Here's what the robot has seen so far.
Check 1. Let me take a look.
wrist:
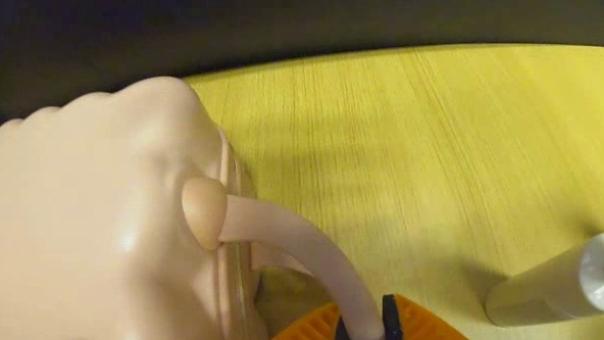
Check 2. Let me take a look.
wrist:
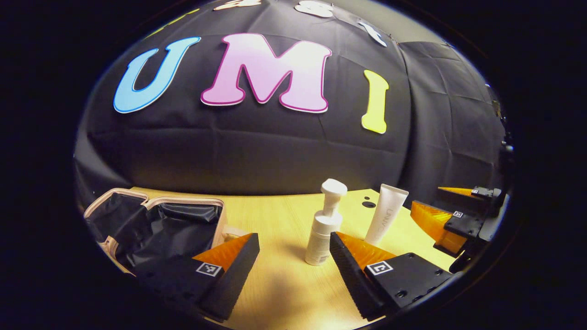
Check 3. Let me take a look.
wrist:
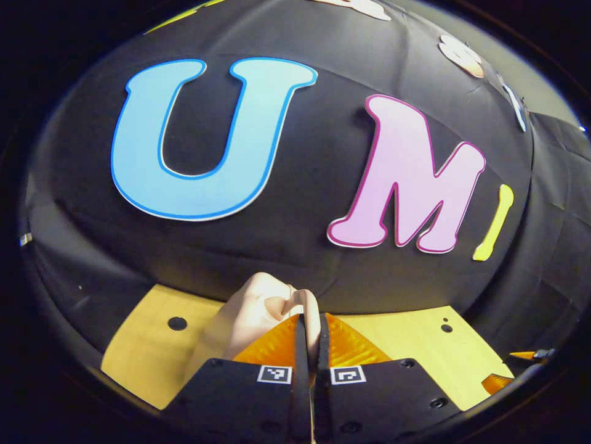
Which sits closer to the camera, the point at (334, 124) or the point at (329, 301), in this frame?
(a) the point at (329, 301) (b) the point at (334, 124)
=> b
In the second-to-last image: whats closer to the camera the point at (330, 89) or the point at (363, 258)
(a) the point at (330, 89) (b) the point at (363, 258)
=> b
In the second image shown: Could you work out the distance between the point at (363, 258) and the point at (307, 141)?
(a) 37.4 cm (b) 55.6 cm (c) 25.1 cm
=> a
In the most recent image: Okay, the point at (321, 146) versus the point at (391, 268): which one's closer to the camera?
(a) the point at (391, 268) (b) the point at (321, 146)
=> b
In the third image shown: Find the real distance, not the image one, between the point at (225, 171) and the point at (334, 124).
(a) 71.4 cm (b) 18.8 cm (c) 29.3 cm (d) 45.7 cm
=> b
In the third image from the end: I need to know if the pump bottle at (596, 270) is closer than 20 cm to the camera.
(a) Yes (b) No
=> a
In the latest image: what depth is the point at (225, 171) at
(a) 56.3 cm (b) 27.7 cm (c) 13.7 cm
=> b
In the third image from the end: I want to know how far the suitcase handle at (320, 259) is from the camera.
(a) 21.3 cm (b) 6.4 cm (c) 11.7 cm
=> c
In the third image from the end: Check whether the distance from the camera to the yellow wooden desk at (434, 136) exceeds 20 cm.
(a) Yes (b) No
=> a
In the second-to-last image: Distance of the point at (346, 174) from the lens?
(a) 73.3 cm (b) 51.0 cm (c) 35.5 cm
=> b
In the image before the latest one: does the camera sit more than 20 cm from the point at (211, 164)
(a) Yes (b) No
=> a
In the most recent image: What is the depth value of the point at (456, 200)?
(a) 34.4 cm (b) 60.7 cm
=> a
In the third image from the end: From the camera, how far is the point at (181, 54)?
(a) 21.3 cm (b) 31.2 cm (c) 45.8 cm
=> b
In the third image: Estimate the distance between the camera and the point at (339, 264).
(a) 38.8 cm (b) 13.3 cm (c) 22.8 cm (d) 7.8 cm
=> a
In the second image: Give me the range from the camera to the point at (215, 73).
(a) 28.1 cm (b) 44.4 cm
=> a
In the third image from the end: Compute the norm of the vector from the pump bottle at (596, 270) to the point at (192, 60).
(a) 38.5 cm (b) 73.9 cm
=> a
